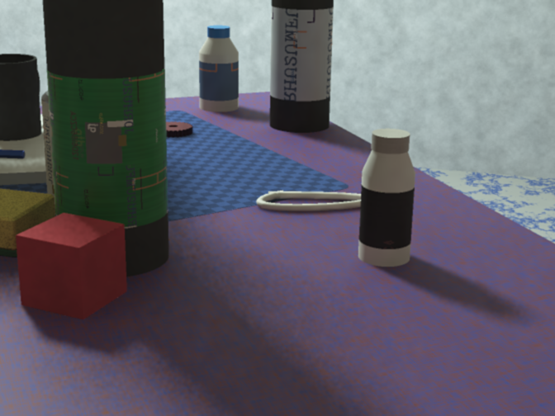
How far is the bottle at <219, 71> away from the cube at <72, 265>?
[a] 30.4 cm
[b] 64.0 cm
b

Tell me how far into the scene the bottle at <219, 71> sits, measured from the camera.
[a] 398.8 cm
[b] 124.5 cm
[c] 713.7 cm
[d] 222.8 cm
b

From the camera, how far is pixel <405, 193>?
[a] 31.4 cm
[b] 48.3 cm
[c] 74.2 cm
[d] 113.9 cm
c

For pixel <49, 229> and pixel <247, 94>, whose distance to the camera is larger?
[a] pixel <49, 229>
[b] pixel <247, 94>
b

